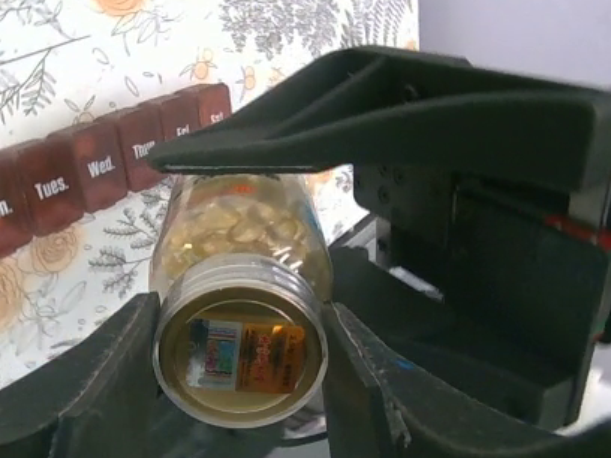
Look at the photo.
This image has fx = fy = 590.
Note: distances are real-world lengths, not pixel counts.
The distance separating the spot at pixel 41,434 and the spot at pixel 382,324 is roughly 5.3 in.
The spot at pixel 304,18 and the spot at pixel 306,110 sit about 11.0 in from each other.
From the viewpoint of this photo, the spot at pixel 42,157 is 9.6 in away.
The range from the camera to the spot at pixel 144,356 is 4.7 in.
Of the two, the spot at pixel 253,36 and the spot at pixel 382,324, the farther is the spot at pixel 253,36.
